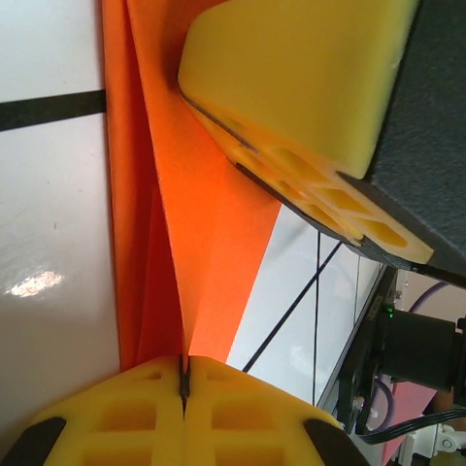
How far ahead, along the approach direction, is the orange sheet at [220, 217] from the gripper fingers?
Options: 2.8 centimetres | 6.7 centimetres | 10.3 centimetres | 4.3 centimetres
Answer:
2.8 centimetres
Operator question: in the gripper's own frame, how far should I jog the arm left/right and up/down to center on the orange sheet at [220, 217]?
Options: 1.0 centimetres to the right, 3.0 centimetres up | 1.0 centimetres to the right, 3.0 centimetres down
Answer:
1.0 centimetres to the right, 3.0 centimetres up
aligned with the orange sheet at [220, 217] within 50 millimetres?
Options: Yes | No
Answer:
Yes
